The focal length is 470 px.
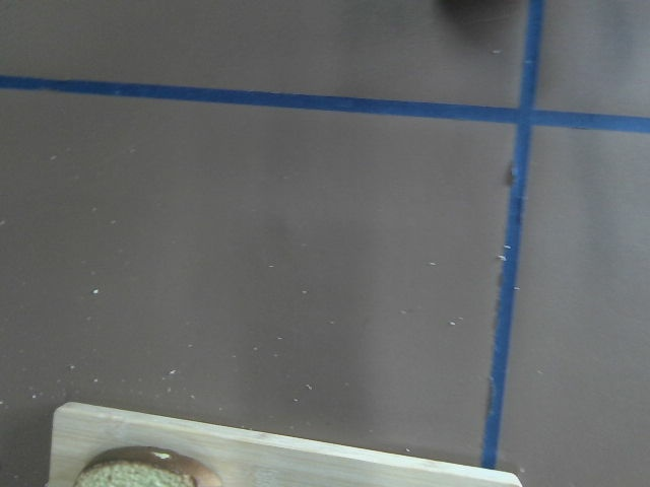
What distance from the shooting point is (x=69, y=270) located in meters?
0.358

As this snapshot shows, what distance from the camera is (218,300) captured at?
0.346 meters

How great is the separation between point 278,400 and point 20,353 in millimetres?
207

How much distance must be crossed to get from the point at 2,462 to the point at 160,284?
19.7 centimetres

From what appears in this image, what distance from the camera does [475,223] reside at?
0.321 metres

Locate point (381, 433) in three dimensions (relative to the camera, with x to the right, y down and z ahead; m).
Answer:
(0.039, 0.137, 0.334)

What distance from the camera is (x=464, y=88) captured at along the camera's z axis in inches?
12.56

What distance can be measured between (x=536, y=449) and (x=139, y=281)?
30.8 centimetres

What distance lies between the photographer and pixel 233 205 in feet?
1.120

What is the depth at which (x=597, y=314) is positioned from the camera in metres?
0.315

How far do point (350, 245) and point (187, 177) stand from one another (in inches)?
5.11

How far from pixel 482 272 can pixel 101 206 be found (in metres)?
0.283

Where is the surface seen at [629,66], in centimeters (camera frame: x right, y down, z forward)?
(19.9, -11.5, 30.7)

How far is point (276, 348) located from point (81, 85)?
0.244m

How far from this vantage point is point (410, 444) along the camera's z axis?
332 mm

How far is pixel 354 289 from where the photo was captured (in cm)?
33.3

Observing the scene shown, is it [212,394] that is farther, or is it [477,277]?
[212,394]

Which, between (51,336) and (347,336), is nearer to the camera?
(347,336)

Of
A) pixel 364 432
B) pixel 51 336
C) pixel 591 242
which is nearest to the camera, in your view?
pixel 591 242

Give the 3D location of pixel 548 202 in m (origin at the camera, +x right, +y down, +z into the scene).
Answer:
(0.150, -0.027, 0.316)

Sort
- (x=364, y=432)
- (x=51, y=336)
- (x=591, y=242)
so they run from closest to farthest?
1. (x=591, y=242)
2. (x=364, y=432)
3. (x=51, y=336)

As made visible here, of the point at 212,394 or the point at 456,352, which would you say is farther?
the point at 212,394

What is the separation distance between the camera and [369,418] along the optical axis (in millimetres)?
335
